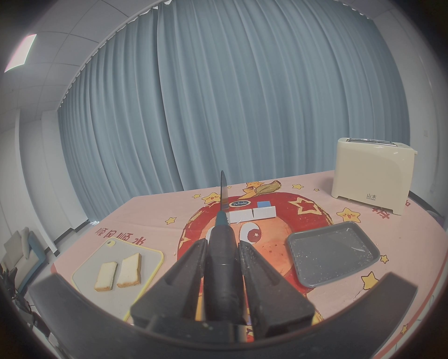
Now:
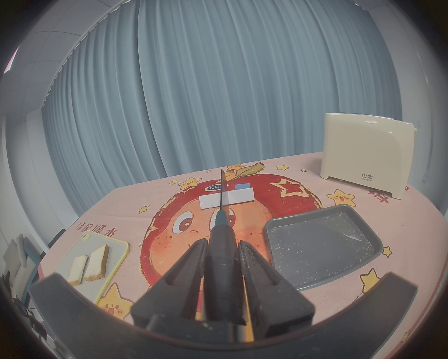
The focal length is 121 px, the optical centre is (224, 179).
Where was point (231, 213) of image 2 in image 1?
[256, 227]
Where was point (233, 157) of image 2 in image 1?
[248, 172]
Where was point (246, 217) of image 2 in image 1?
[270, 231]
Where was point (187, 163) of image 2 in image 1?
[204, 177]
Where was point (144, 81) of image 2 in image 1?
[164, 95]
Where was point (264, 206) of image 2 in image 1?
[285, 222]
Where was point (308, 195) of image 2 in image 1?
[321, 213]
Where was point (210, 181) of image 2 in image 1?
[233, 197]
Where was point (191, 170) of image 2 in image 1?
[207, 184]
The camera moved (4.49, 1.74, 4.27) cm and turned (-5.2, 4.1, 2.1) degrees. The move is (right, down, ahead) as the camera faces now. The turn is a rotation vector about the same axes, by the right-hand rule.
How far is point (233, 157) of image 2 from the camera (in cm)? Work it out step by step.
Match in image 1: (248, 172)
Lens distortion: small
Corrected for the turn = (248, 172) rotated by (5.2, -4.1, -2.1) degrees = (239, 160)
Disparity in x = 239 - 233 = 6 px, too small to triangulate
Depth by eye ≈ 95.9 cm
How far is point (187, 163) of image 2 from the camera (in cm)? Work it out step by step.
Match in image 1: (204, 177)
Lens distortion: small
Corrected for the turn = (204, 177) rotated by (5.2, -4.1, -2.1) degrees = (195, 167)
Disparity in x = 195 - 187 = 8 px, too small to triangulate
Depth by eye ≈ 97.8 cm
